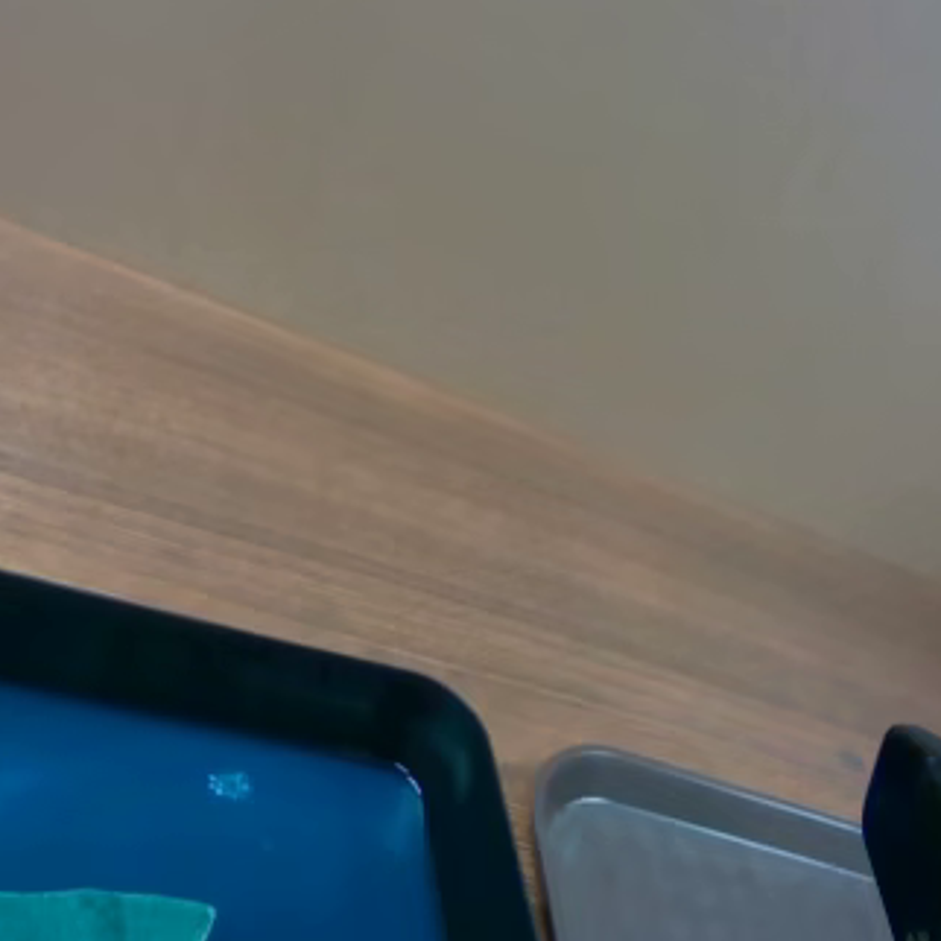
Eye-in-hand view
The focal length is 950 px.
Question: Give the distance from the end effector fingertips to the grey tray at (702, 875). Measure in cm. A rough figure will do.
Answer: 32 cm

